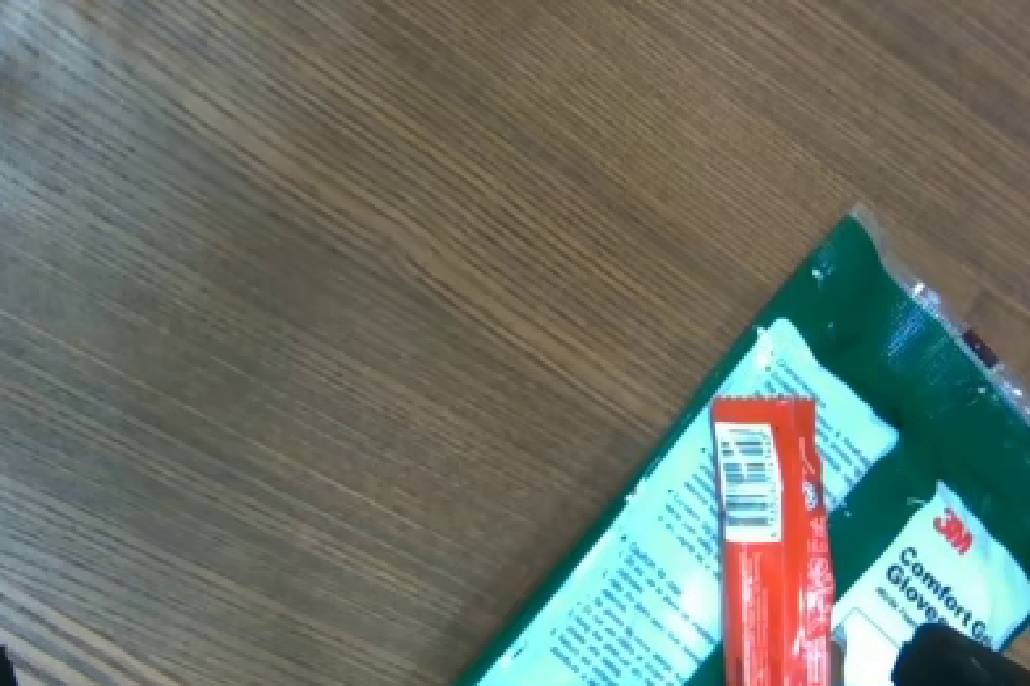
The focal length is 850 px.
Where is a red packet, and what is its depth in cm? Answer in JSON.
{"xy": [777, 553], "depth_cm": 22.8}
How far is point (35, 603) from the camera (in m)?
0.214
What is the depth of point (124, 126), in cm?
21.5
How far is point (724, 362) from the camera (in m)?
0.249
